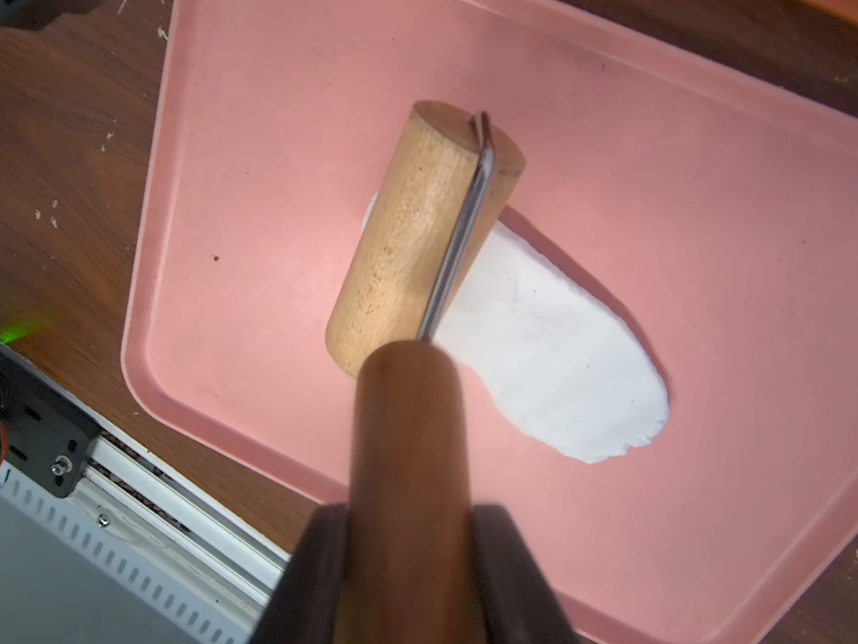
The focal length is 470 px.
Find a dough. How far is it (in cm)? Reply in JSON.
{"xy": [563, 363], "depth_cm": 23.1}
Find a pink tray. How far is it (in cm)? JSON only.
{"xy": [812, 257], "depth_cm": 20.4}
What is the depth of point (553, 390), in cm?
23.7
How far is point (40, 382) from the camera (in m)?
0.326
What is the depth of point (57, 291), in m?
0.298
